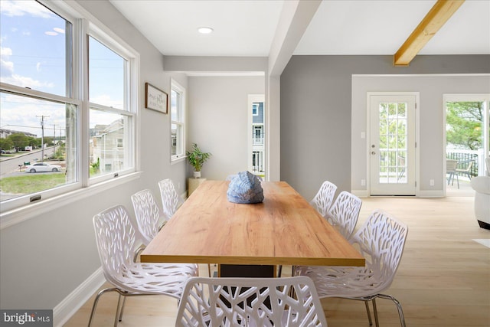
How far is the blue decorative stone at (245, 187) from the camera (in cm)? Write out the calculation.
Endpoints: (227, 190), (263, 190)
Physical size ~ 24.9 cm
Size in pixels = 263 - 227 = 36 px
Focal length ~ 310 px
Distance from the camera = focal length * physical size / size in pixels = 310 * 24.9 / 36 = 214.4 cm
